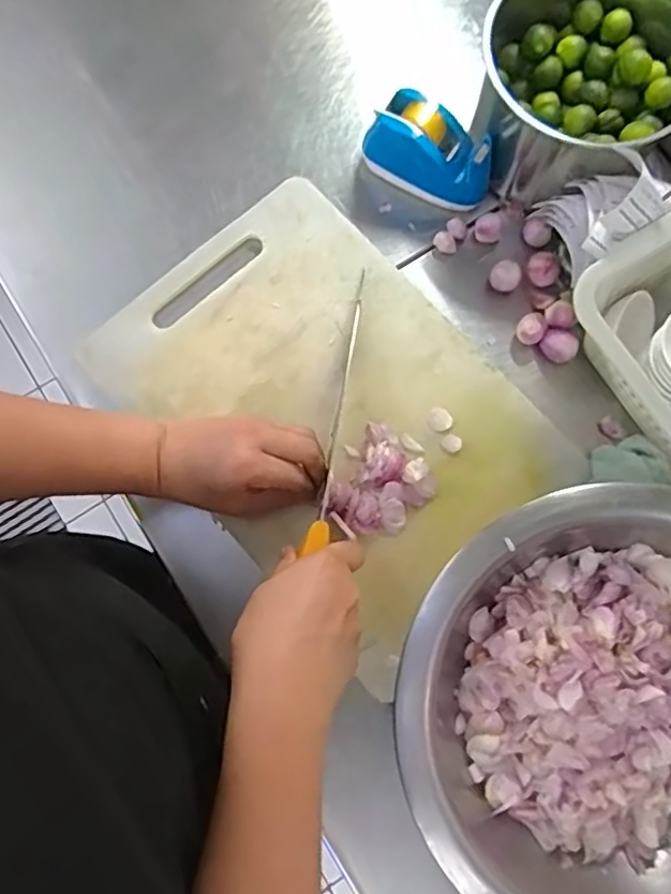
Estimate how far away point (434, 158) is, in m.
0.544
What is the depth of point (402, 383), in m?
0.541
